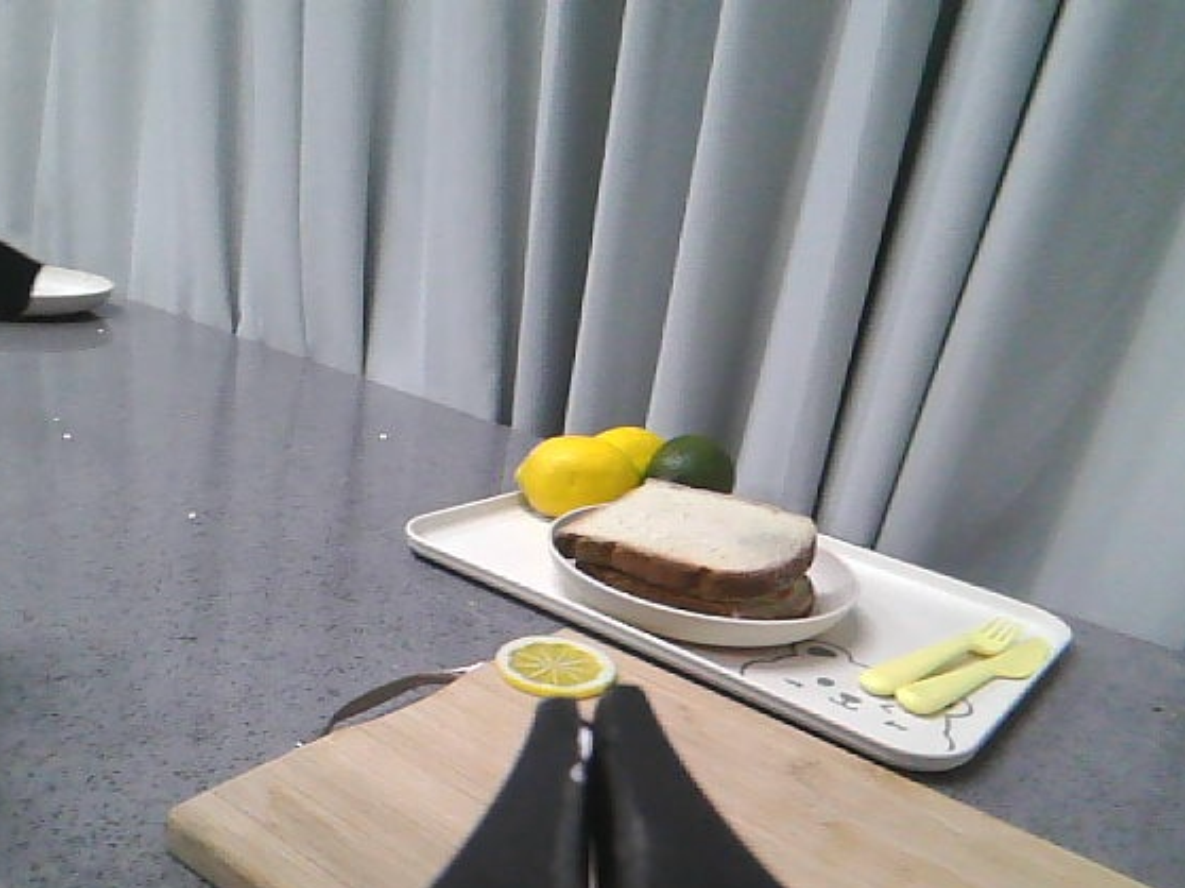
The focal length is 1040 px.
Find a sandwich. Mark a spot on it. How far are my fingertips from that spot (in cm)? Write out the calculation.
Where the fingertips would meet: at (608, 772), depth ≈ 11.7 cm
Sandwich: at (699, 551), depth ≈ 60.2 cm
Forward = object depth − fingertip depth = 60.2 − 11.7 = 48.5 cm
Right of the fingertips ≈ 6.5 cm
Down from the fingertips ≈ 0.6 cm
Distance = √(forward² + right² + down²) = √(48.5² + 6.5² + 0.6²) = 48.9 cm
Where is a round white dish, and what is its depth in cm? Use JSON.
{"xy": [835, 583], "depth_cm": 66.5}
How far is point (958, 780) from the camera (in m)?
0.50
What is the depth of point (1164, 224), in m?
0.71
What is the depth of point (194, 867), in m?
0.36
